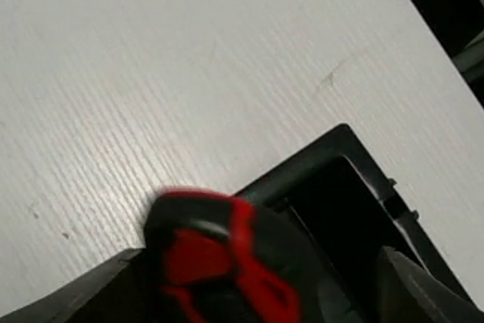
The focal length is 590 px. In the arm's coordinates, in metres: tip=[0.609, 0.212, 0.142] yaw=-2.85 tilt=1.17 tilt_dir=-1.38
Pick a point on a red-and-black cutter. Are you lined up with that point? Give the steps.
Red-and-black cutter: pixel (241, 272)
Spot straight below the gripper: (260, 265)
Error right in the picture ≈ -0.006 m
Error up in the picture ≈ -0.003 m
Picture right, in the arm's axes = (cos(yaw), sin(yaw)) = (cos(-2.85), sin(-2.85)) = (-0.958, -0.287)
Picture up, in the arm's axes = (-sin(yaw), cos(yaw)) = (0.287, -0.958)
Move = error right × picture right + error up × picture up = -0.006 × (-0.958, -0.287) + (-0.003) × (0.287, -0.958) = (0.005, 0.005) m
Goal = tip + move = (0.609, 0.212) + (0.005, 0.005) = (0.614, 0.217) m
Length of the move = √(0.005² + 0.005²) = 0.007 m
Lined up (within 0.02 m)? 0.007 < 0.02, so yes
